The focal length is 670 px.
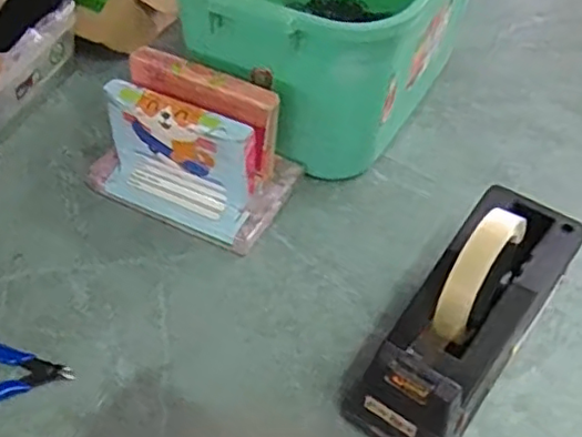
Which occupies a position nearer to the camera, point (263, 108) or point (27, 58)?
point (263, 108)

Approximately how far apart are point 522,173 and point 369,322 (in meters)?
0.255

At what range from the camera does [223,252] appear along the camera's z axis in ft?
2.025

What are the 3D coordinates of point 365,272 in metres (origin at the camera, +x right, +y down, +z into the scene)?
(0.064, 0.048, 0.605)

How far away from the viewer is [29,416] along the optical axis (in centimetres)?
50.2

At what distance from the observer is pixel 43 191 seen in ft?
2.197

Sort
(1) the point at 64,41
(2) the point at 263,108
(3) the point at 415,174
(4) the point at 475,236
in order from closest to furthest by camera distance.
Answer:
(4) the point at 475,236, (2) the point at 263,108, (3) the point at 415,174, (1) the point at 64,41

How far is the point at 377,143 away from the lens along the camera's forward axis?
684 millimetres

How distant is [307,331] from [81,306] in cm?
19.8

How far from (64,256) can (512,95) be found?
20.77 inches

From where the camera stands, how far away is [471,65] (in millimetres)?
829

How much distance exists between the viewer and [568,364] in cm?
55.5

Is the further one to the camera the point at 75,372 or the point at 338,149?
the point at 338,149

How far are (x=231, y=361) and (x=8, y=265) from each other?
9.41 inches

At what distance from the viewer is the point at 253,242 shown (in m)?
0.622

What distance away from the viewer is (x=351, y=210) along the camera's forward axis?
66.2 centimetres

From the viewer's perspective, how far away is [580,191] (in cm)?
69.5

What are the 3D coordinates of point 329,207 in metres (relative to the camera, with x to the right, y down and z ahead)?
(0.036, -0.010, 0.661)

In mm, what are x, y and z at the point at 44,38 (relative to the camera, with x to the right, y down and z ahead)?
(-288, -212, 756)

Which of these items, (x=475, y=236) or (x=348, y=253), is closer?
(x=475, y=236)

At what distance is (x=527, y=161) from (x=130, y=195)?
16.03 inches

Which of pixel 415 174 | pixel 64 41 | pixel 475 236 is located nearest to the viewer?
pixel 475 236

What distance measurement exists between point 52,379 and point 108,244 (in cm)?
14.3
